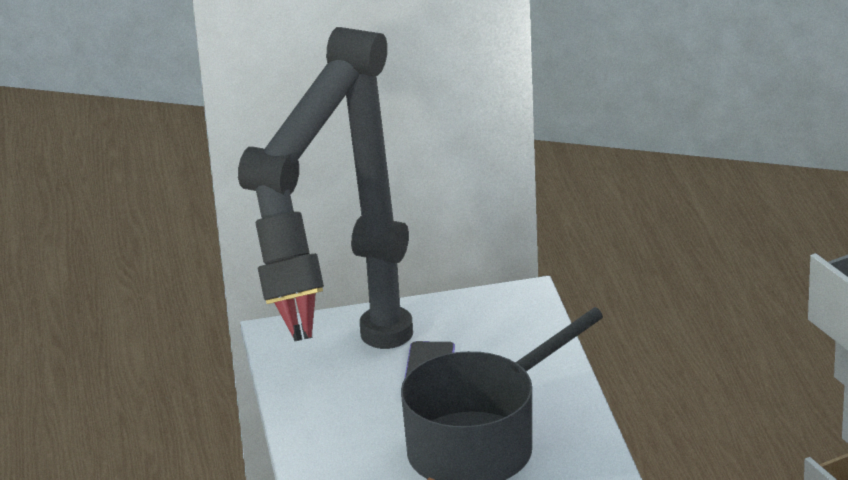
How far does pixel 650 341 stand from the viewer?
5.558m

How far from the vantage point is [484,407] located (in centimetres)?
376.0

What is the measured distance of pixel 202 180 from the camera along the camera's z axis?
6.305m

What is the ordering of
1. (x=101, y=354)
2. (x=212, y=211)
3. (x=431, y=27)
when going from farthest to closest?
(x=212, y=211), (x=101, y=354), (x=431, y=27)

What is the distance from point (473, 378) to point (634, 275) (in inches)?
83.28

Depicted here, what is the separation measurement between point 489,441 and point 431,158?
702mm

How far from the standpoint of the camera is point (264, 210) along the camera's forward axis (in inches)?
143.90

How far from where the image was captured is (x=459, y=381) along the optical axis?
373.9 centimetres

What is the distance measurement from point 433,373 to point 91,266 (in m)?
2.408

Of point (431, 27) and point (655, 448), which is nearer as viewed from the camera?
point (431, 27)

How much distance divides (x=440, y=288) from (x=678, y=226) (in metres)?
1.847

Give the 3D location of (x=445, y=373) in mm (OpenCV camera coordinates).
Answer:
(33, 208, 3726)

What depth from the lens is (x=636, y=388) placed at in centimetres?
540.0

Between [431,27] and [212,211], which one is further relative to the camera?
[212,211]

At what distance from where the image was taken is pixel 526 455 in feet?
11.950

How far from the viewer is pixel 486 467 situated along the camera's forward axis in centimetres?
359.1

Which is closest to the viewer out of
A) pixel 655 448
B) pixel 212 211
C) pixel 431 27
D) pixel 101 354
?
pixel 431 27

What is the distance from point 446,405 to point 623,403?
1.654 m

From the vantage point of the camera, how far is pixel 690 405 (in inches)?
210.01

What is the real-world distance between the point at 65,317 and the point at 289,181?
7.299ft

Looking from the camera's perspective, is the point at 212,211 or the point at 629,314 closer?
the point at 629,314

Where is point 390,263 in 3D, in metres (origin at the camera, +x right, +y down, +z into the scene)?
(-0.054, 0.038, 3.874)

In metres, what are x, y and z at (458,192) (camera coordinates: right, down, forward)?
(0.060, -0.082, 4.151)
